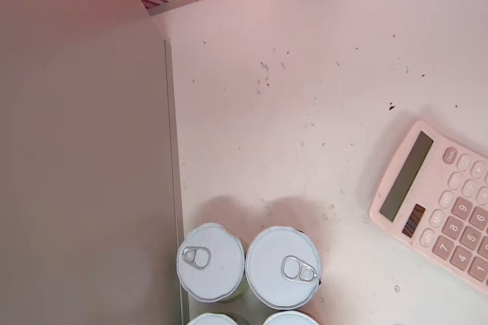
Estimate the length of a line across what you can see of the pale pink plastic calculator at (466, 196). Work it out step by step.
Physical size ≈ 12.1 cm
Endpoints: (434, 262), (487, 156)
Apparent size = √((487 - 434)² + (262 - 156)²) = 119 px
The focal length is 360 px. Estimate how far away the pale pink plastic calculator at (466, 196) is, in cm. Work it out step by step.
Depth = focal length · physical size / apparent size = 360 · 12.1 / 119 = 36.6 cm
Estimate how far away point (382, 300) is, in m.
0.377
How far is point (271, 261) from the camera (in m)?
0.365
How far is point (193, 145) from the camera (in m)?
0.510
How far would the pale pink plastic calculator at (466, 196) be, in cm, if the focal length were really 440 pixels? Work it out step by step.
Depth = focal length · physical size / apparent size = 440 · 12.1 / 119 = 44.7 cm
